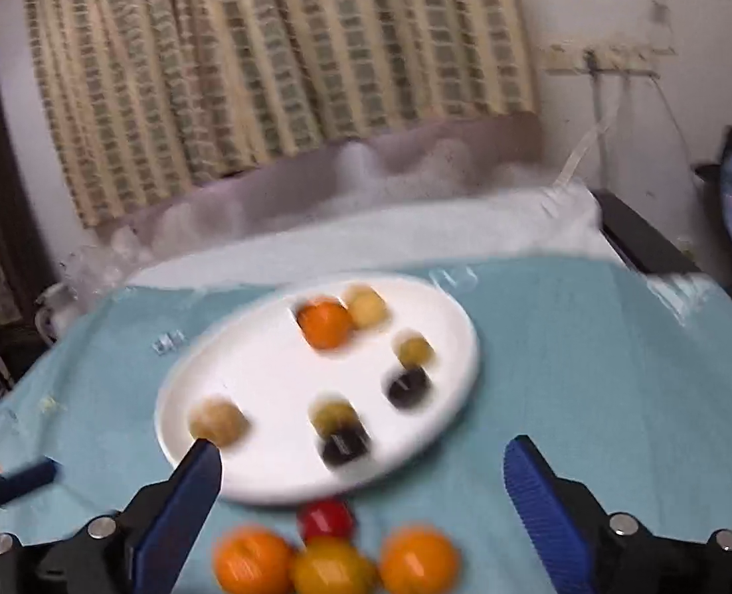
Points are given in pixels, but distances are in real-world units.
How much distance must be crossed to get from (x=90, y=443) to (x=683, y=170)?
142.2 cm

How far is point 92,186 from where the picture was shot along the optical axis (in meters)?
1.131

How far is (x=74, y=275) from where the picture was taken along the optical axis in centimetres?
104.8

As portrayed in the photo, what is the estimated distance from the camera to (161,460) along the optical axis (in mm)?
282

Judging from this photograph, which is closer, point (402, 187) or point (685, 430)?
point (685, 430)

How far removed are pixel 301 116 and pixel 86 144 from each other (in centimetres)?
78.7

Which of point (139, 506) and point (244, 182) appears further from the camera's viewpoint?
point (244, 182)

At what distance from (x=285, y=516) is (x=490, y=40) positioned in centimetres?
97.3

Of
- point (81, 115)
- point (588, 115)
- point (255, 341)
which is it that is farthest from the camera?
point (81, 115)

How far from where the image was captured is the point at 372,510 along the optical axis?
0.693 ft

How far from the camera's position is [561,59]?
845 mm

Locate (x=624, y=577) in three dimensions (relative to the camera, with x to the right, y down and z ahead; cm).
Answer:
(4.6, 4.8, 4.8)

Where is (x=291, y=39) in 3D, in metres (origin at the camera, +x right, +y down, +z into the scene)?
(-0.183, -0.652, 0.868)

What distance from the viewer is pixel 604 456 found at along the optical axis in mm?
178

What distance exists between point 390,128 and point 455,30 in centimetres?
29.4

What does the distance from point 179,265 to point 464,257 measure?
544mm

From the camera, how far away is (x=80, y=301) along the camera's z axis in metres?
1.000

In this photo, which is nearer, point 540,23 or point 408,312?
point 408,312

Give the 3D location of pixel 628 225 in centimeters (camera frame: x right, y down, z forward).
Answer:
(33.7, -10.0, 44.4)

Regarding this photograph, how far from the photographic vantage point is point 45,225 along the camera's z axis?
4.271 feet

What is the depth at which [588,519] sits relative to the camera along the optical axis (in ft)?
0.222

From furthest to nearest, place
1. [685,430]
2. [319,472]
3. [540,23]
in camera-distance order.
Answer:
1. [540,23]
2. [319,472]
3. [685,430]

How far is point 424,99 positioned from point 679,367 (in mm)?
888
